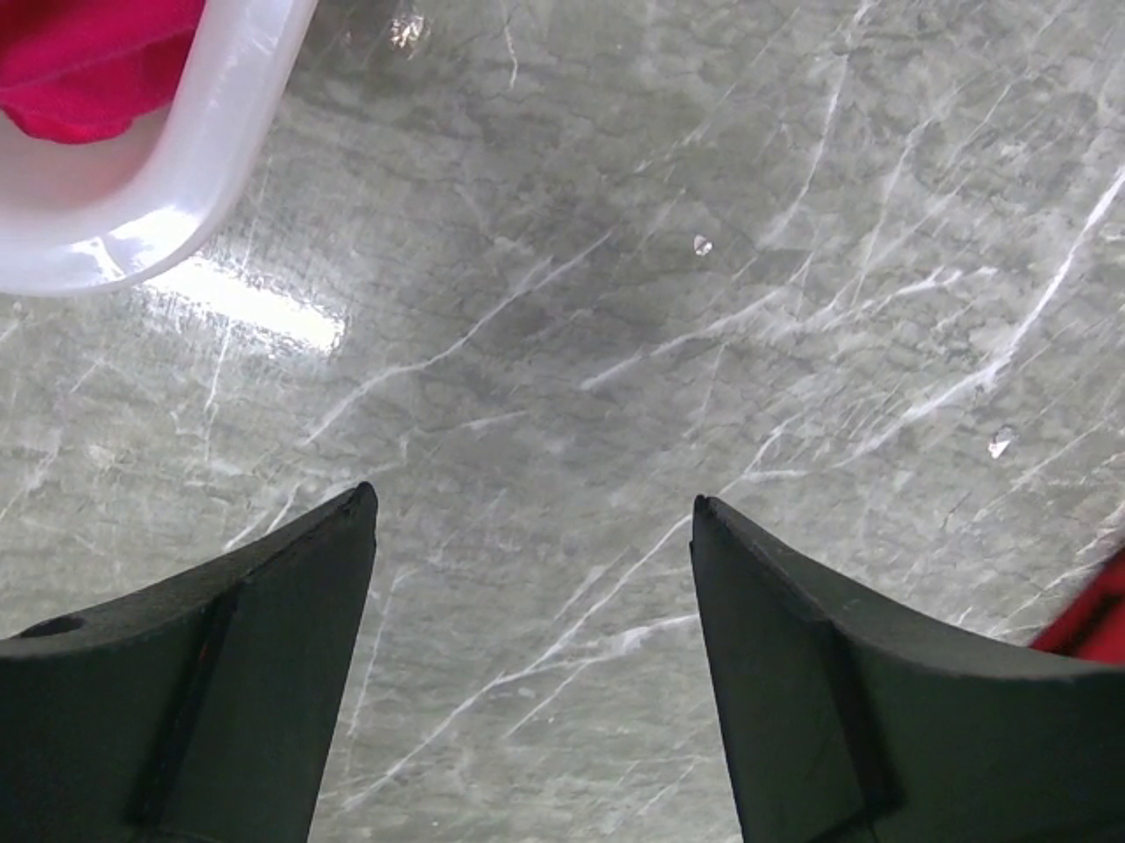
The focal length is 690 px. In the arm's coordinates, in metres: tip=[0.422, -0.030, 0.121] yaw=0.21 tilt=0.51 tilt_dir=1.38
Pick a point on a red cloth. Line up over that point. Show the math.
Red cloth: pixel (60, 60)
Going straight down, the gripper lands at: (482, 355)
Error right in the image: about -0.068 m
Error up in the image: about 0.085 m
Image right, in the arm's axes = (cos(yaw), sin(yaw)) = (cos(0.21), sin(0.21)) = (0.978, 0.208)
Image up, in the arm's axes = (-sin(yaw), cos(yaw)) = (-0.208, 0.978)
Move = error right * image right + error up * image up = -0.068 * (0.978, 0.208) + 0.085 * (-0.208, 0.978) = (-0.084, 0.069) m
Target = tip + move = (0.422, -0.030) + (-0.084, 0.069) = (0.338, 0.039) m
Length of the move = sqrt((-0.084)^2 + 0.069^2) = 0.109 m
Lined up to begin with (within 0.02 m)? 0.109 >= 0.02, so no
